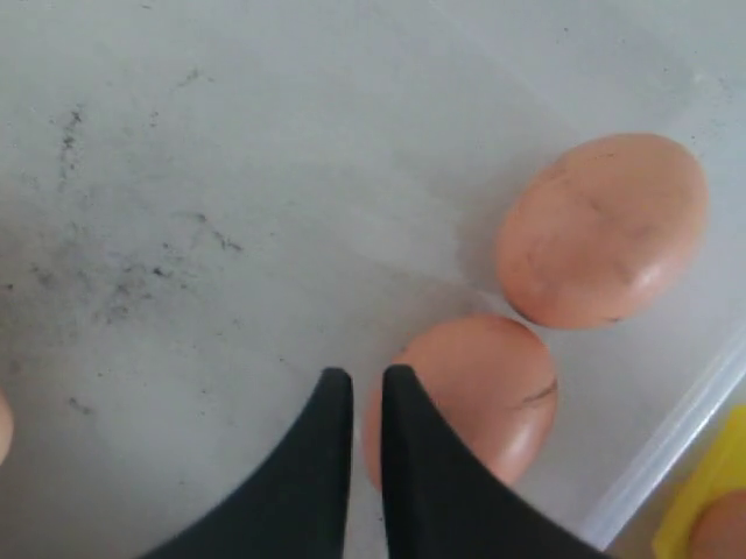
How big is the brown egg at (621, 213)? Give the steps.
Actual size ~ 5.5 cm
Edges: (515, 308), (689, 153)
Size in pixels = sqrt((689 - 515)**2 + (308 - 153)**2) = 233 px
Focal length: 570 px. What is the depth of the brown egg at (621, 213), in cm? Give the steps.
Distance = focal length * actual size / size in pixels = 570 * 5.5 / 233 = 13.5 cm
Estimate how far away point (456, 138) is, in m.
0.172
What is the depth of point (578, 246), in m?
0.136
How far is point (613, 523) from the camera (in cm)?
18.2
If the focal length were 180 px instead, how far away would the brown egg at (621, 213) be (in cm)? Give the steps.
Distance = focal length * actual size / size in pixels = 180 * 5.5 / 233 = 4.2 cm
